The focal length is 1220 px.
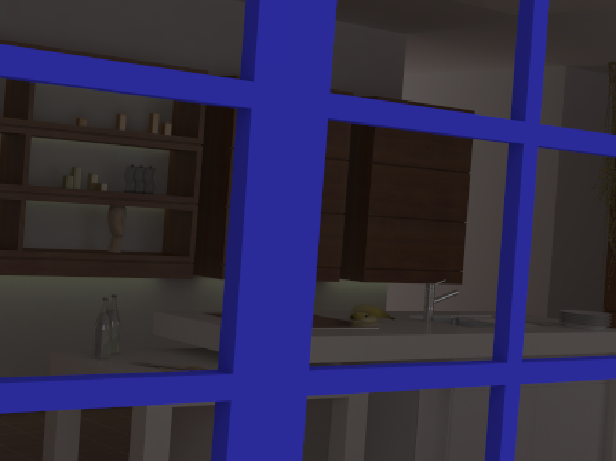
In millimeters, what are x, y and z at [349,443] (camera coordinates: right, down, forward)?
(161, 828, 4766)

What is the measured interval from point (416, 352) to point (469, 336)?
0.30m

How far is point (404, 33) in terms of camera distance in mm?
8395

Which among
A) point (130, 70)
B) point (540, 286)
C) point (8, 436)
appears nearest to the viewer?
point (130, 70)

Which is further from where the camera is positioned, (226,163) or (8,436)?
(226,163)

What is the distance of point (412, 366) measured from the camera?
62.5 inches

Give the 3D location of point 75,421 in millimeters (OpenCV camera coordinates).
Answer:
(-896, 736, 4743)

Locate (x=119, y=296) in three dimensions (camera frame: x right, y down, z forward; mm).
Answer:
(-1101, 385, 7164)

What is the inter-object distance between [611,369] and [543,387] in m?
3.70

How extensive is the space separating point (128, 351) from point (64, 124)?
1.95 m

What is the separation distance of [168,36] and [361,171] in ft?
5.08

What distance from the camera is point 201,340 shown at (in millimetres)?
4803

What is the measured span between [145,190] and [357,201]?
158 centimetres

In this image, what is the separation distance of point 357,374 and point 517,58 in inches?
20.2

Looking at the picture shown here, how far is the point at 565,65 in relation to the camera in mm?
9454

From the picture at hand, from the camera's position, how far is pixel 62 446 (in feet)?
15.5

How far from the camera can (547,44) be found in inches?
330

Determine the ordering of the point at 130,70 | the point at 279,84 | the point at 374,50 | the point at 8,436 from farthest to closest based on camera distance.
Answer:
the point at 374,50 → the point at 8,436 → the point at 279,84 → the point at 130,70

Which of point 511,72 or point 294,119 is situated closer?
point 294,119

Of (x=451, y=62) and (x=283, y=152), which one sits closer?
(x=283, y=152)

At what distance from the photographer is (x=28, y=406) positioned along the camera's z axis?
1.25 meters

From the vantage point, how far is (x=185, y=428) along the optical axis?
4863mm

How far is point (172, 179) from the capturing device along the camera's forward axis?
7.18 metres
